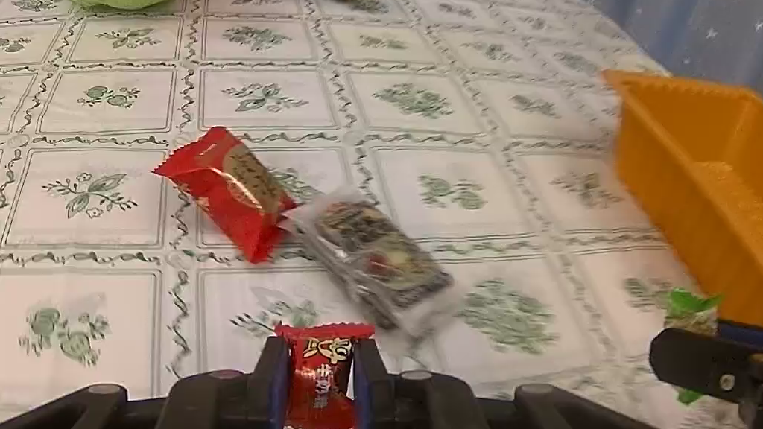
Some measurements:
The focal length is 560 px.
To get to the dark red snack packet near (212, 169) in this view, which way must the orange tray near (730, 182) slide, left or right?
left

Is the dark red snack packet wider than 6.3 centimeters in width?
no

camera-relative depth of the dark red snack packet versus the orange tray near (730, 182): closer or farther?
closer

